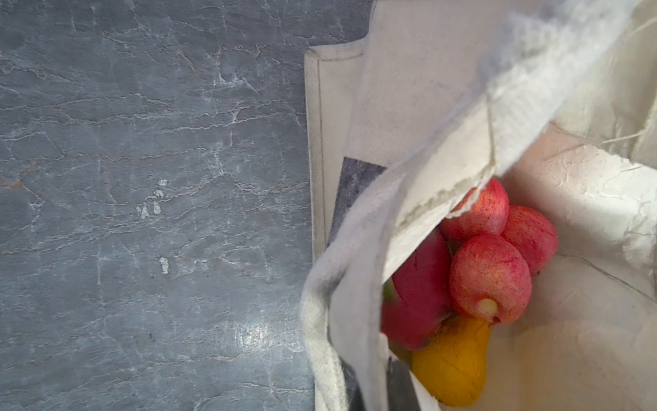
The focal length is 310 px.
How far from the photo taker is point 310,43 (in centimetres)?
28.9

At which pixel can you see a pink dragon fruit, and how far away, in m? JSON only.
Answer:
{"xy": [418, 293], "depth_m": 0.219}

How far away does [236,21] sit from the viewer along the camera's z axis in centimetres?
28.6

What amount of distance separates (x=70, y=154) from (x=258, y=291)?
0.610ft

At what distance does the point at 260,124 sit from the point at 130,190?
0.400 ft

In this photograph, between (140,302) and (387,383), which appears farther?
(140,302)

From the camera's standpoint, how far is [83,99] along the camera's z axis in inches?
11.39

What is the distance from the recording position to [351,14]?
0.287 meters

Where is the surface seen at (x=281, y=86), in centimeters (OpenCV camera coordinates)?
(-3.9, -10.1, 29.1)

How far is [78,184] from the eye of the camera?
0.295 m

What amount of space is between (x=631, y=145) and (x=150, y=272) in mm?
350

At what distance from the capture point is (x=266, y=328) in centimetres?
31.0

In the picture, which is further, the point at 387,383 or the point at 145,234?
the point at 145,234

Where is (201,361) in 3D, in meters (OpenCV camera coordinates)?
(-0.115, 0.136, 0.311)

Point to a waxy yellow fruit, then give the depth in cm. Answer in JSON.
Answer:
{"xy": [456, 365], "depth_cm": 21.5}

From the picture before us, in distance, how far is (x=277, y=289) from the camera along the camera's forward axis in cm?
30.8

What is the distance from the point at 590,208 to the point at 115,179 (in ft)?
1.328

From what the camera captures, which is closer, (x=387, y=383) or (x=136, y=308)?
(x=387, y=383)

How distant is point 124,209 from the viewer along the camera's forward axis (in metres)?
0.298
